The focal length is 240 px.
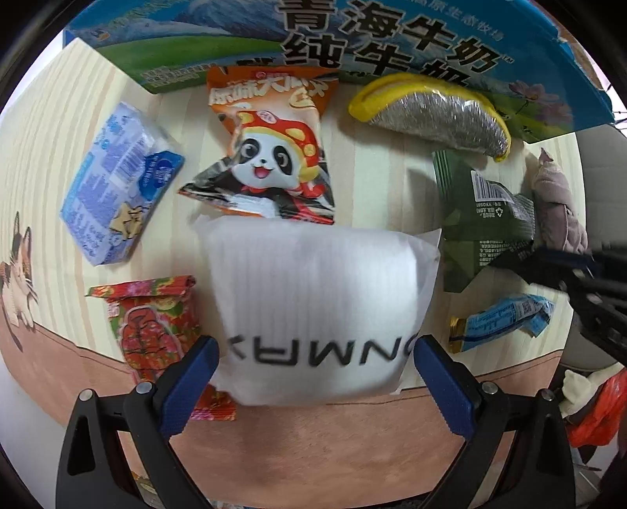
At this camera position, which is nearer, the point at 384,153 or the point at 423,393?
the point at 384,153

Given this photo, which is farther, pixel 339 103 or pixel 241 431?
pixel 241 431

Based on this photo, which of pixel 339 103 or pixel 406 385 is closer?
pixel 339 103

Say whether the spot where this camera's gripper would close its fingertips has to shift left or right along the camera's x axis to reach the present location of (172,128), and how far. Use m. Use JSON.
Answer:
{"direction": "left", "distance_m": 0.110}

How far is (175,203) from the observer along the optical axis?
148 millimetres

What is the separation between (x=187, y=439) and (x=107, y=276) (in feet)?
0.599

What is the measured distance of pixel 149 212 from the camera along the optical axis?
0.148 m

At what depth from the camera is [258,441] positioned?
17.7cm

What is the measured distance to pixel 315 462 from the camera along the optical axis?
18.5cm

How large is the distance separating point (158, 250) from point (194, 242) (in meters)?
0.031

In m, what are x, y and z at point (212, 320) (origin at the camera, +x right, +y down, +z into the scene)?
(-0.075, 0.041, 0.164)

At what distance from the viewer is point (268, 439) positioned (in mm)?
177

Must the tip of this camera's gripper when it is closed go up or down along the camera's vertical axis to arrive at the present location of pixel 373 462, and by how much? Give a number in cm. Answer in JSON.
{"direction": "down", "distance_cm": 18.0}

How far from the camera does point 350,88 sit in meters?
0.144

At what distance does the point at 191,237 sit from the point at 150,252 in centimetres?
3.8

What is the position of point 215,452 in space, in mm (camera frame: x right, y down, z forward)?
(-103, 196, 180)

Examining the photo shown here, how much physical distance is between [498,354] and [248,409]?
24.4 centimetres

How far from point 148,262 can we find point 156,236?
0.84 inches

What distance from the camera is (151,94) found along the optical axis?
5.21 inches

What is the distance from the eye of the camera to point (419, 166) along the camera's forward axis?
154 millimetres

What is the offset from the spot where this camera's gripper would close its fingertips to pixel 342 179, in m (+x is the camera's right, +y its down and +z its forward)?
(0.019, -0.092, 0.023)

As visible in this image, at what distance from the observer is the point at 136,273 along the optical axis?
15.2cm

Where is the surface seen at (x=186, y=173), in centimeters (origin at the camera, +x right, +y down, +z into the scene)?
(-9.2, -6.6, 14.7)

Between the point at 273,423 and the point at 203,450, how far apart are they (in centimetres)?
10.1

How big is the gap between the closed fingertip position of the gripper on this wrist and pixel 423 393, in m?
0.139
